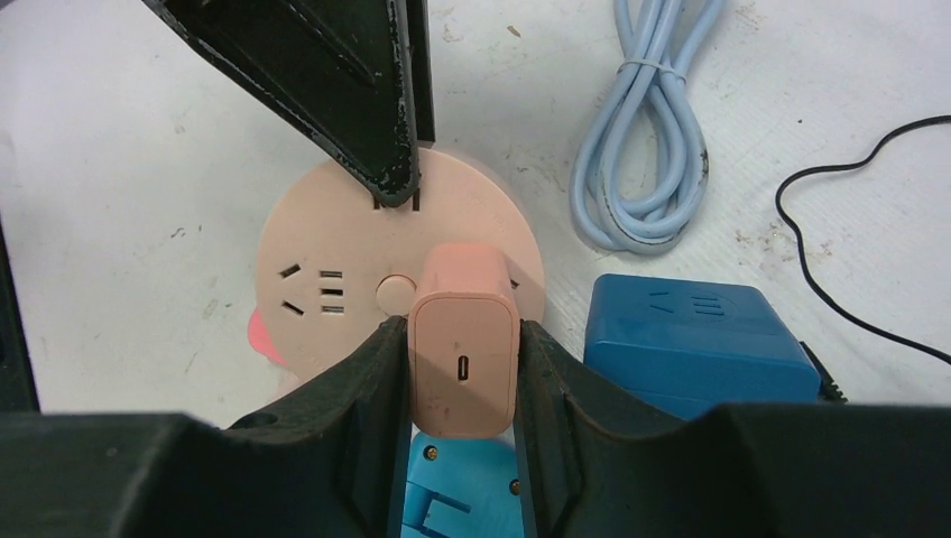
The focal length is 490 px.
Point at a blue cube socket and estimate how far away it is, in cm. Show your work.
Position in the image: (691, 342)
Opposite edges: (586, 341), (808, 360)
Apparent size = √((808 − 586)² + (360 − 341)²) = 223 px
Real size ≈ 5.7 cm
Depth = focal length × real size ÷ apparent size = 490 × 5.7 ÷ 223 = 12.5 cm
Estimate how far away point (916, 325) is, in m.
0.190
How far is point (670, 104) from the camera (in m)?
0.230
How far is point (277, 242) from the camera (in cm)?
16.1
